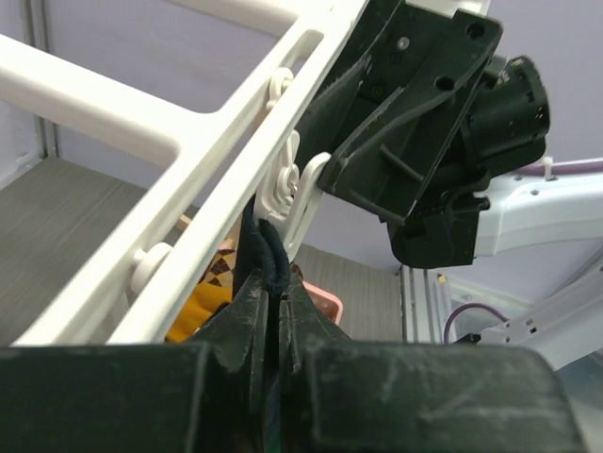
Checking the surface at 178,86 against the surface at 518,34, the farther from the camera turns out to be the surface at 178,86.
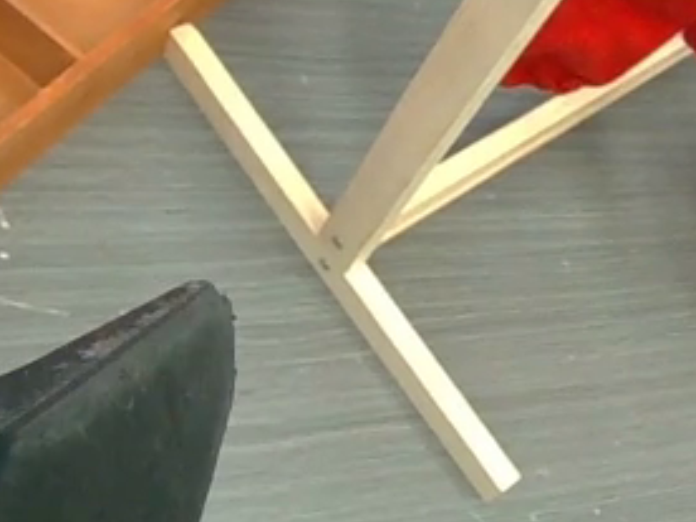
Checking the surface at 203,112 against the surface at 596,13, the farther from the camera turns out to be the surface at 203,112.
